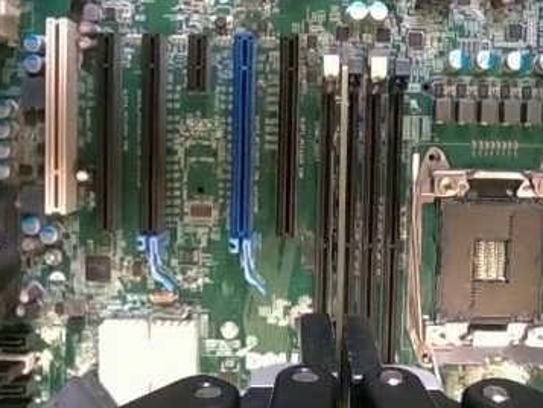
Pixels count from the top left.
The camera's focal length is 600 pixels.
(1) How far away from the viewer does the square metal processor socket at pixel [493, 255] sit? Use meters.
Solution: 0.276
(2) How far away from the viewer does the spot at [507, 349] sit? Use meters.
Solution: 0.277
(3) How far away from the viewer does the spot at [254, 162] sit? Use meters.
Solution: 0.272
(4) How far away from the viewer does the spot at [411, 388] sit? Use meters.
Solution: 0.109
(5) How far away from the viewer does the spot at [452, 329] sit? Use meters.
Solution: 0.278
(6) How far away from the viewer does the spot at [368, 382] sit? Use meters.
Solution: 0.112
